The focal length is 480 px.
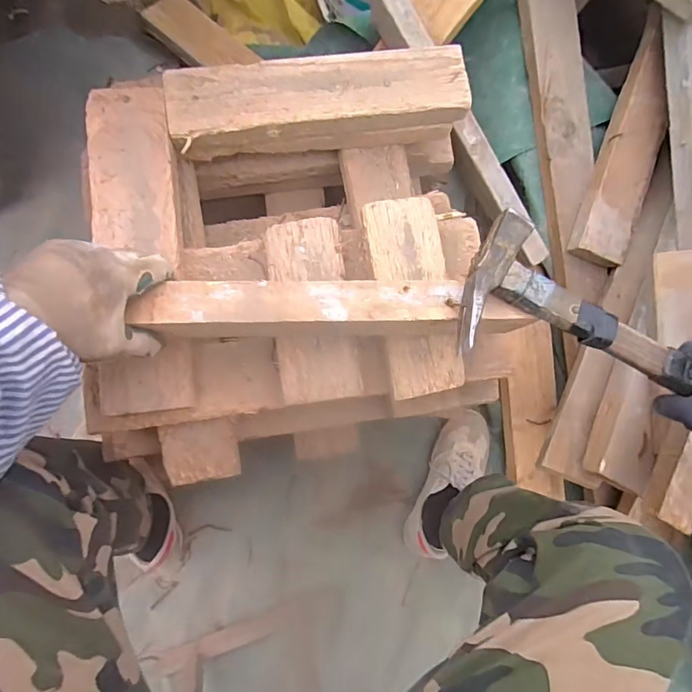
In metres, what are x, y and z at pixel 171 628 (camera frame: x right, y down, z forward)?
(-0.298, 0.483, 0.827)

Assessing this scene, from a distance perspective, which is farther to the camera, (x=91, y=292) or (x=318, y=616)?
(x=318, y=616)

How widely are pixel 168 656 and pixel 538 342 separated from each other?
2.737ft

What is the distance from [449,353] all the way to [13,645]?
0.459 metres

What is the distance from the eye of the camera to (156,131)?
0.539m

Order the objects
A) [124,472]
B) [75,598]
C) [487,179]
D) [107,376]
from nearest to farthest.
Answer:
[75,598]
[107,376]
[124,472]
[487,179]

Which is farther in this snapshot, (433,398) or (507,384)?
(507,384)

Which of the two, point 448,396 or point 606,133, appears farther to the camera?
point 606,133

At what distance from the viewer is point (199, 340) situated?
0.532 meters

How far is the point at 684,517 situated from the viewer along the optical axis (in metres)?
0.564

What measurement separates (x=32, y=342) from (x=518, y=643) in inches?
17.46

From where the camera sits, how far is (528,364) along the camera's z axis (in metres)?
0.850

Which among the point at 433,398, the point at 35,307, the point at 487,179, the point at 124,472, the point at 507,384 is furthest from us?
the point at 507,384

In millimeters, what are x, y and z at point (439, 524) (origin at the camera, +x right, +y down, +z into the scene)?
(151, 287, 777)

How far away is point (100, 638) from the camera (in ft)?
1.334

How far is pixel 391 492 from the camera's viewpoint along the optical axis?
874 mm

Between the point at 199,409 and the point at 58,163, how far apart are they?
0.714 metres

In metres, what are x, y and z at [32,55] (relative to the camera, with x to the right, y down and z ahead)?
(-0.572, -0.531, 0.882)

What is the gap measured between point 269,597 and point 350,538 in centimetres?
16.5

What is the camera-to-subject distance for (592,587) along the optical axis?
0.385 metres

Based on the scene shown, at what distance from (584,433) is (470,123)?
0.494 meters

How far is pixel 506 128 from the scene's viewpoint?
803 millimetres

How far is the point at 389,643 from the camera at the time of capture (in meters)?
0.820
